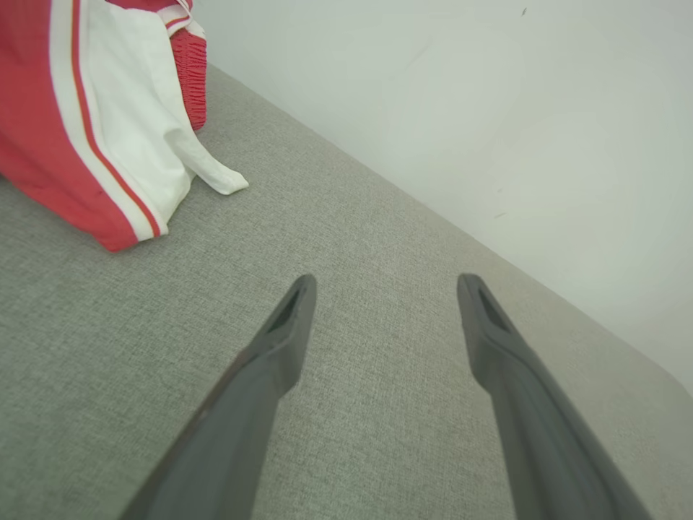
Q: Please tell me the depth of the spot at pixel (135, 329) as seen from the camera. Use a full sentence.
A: The spot at pixel (135, 329) is at a depth of 7.1 in.
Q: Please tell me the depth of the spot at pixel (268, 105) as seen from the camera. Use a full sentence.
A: The spot at pixel (268, 105) is at a depth of 17.0 in.
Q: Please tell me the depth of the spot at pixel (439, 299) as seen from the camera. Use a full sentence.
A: The spot at pixel (439, 299) is at a depth of 12.2 in.
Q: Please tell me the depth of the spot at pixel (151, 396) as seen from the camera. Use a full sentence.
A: The spot at pixel (151, 396) is at a depth of 6.5 in.
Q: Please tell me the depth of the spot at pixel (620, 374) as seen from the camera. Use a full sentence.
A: The spot at pixel (620, 374) is at a depth of 16.3 in.
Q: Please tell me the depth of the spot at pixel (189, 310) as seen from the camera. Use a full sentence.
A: The spot at pixel (189, 310) is at a depth of 7.8 in.
